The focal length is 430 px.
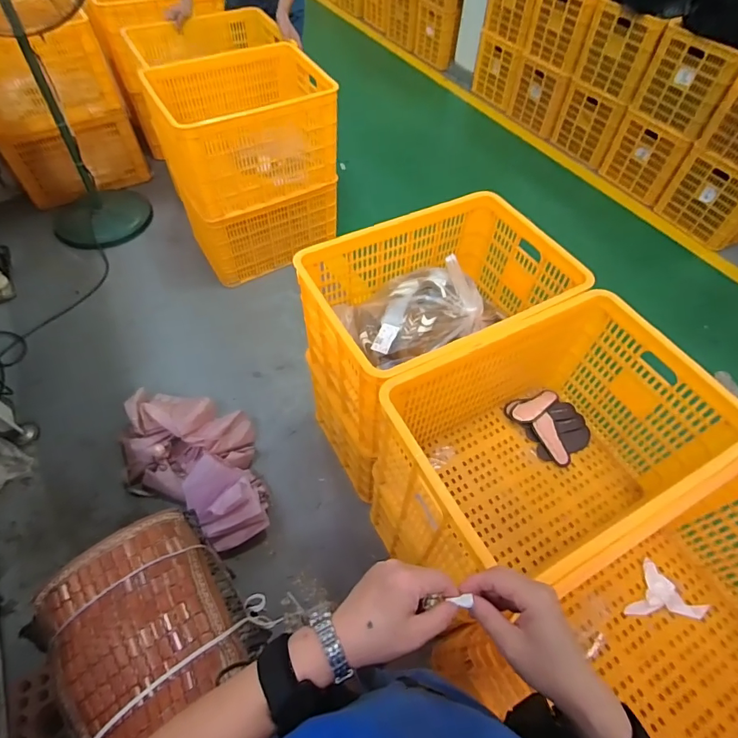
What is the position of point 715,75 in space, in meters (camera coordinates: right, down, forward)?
(1.564, -1.324, 1.954)

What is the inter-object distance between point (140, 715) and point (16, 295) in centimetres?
201.2

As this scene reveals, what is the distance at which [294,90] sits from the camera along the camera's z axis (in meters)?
1.874

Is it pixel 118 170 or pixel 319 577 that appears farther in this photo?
pixel 118 170

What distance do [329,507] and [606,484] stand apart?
32.41 inches

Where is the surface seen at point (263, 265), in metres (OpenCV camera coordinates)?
(-0.482, -0.472, 1.976)

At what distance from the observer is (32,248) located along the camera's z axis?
206.3 cm

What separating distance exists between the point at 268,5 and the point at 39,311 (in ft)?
5.430

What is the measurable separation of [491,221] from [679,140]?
68.89 inches

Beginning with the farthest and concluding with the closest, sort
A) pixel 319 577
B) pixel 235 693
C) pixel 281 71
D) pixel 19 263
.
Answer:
pixel 19 263 > pixel 281 71 > pixel 319 577 > pixel 235 693

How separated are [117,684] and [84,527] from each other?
85.8 centimetres

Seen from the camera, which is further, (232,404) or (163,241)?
(163,241)

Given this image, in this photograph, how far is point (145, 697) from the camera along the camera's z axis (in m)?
0.632

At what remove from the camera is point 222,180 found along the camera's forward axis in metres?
1.603

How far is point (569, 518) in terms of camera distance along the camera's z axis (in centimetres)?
105.6

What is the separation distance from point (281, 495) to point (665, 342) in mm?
1173

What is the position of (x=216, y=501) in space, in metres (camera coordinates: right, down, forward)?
(-0.462, 0.400, 1.310)

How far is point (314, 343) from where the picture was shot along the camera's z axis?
116.9cm

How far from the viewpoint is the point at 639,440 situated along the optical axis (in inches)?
41.69

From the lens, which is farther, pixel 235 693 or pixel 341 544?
pixel 341 544

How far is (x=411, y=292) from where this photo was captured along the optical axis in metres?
1.184

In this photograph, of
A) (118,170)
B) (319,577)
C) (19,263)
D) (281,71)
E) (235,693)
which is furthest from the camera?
(118,170)

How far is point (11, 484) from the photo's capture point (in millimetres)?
1392
